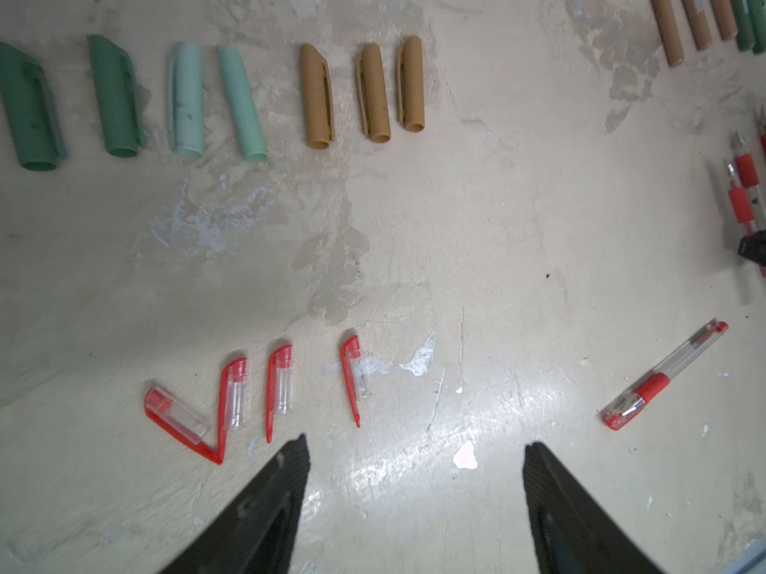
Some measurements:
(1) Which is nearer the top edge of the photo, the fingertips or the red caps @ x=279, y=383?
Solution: the red caps @ x=279, y=383
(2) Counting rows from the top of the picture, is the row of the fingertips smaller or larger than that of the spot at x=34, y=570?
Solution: smaller
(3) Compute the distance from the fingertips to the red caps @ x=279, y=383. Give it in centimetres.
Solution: 12.1 centimetres
